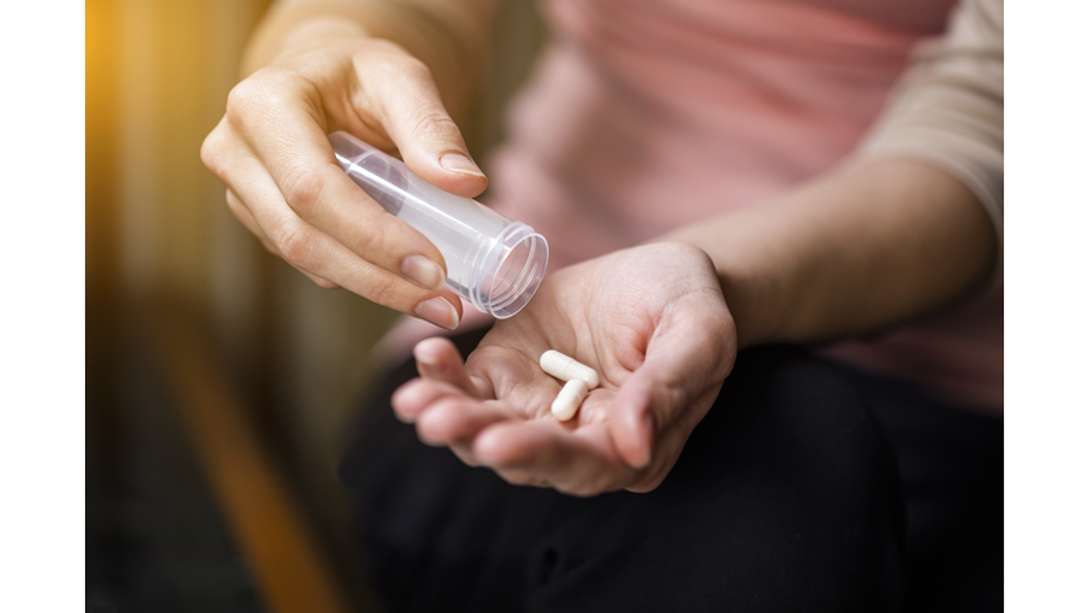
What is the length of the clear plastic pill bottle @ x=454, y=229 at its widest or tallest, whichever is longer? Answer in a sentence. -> It's about 0.078 m long.
